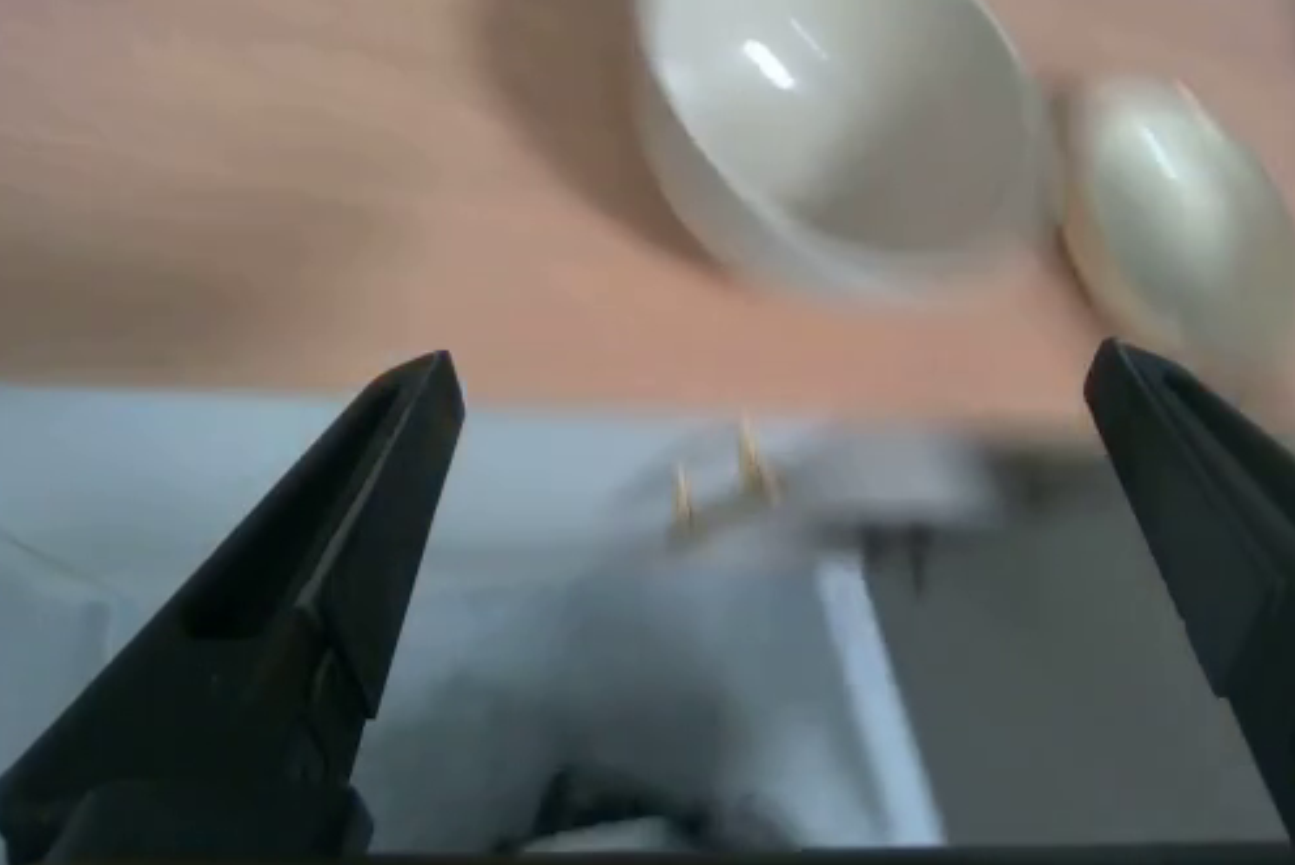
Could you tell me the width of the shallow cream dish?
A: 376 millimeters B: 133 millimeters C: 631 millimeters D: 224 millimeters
B
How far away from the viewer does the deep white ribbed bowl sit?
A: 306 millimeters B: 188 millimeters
A
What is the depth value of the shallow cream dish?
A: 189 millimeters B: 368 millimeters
B
